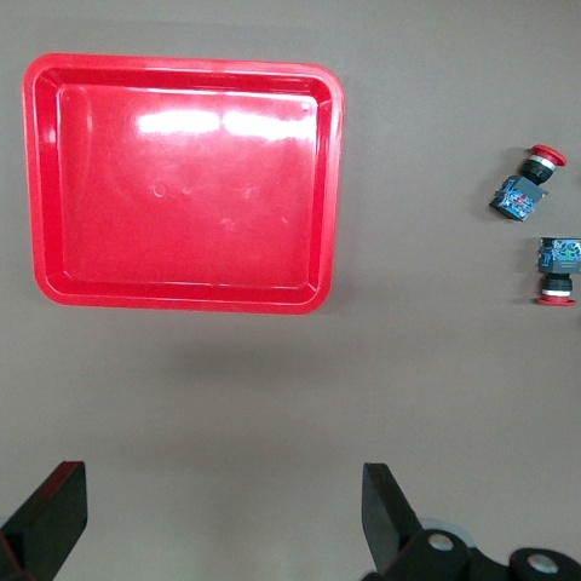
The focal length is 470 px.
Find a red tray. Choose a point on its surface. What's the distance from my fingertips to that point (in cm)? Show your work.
Where the fingertips would meet: at (226, 473), depth ≈ 16.4 cm
Red tray: at (183, 174), depth ≈ 52.5 cm
Ahead = object depth - fingertip depth = 52.5 - 16.4 = 36.1 cm
Right of the fingertips ≈ -7.0 cm
Down from the fingertips ≈ -19.8 cm
Distance = √(ahead² + right² + down²) = √(36.1² + (-7.0)² + (-19.8)²) = 41.8 cm
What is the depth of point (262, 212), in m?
0.535
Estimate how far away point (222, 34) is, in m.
0.492
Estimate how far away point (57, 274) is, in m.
0.542
